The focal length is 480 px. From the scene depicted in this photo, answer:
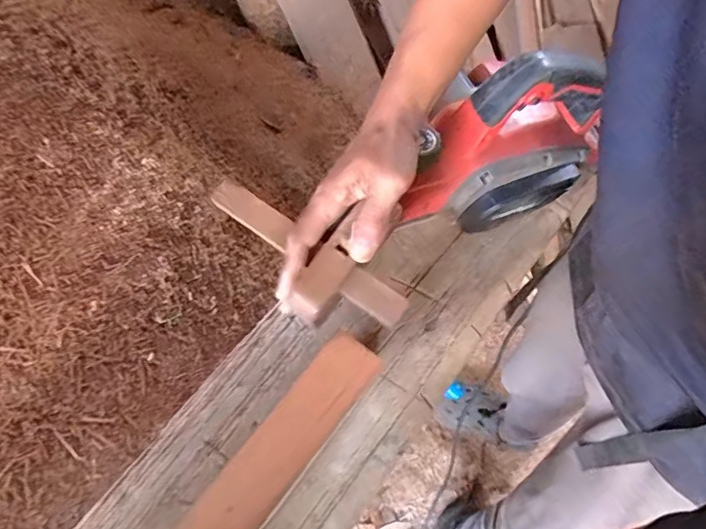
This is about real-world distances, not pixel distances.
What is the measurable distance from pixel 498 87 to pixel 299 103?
0.699 metres

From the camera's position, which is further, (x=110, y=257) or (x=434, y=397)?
(x=110, y=257)

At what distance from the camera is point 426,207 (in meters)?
0.490

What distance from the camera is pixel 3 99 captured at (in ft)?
1.918

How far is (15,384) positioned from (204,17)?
35.88 inches

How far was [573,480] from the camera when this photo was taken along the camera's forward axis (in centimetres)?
55.9

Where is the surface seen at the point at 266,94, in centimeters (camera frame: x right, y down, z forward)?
(-18.1, -35.4, 100.5)

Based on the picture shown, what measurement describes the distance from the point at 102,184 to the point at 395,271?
0.408 metres

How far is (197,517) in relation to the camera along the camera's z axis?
325mm

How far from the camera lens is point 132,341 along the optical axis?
23.31 inches

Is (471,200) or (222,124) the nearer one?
(471,200)

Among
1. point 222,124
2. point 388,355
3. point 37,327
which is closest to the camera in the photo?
point 388,355

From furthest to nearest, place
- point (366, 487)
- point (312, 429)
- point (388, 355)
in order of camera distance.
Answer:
1. point (388, 355)
2. point (366, 487)
3. point (312, 429)

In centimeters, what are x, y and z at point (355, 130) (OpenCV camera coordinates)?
(0.6, -31.9, 114.7)

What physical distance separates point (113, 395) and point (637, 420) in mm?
560

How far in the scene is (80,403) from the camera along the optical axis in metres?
0.551

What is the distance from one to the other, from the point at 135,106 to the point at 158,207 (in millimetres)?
198

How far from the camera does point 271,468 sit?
34.1 centimetres

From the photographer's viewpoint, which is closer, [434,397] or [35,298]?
[434,397]

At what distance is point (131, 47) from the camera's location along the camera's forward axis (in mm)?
828

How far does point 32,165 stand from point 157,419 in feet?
1.127

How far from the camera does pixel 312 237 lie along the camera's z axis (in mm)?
373

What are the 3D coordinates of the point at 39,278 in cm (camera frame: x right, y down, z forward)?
(-36.7, 1.7, 56.6)
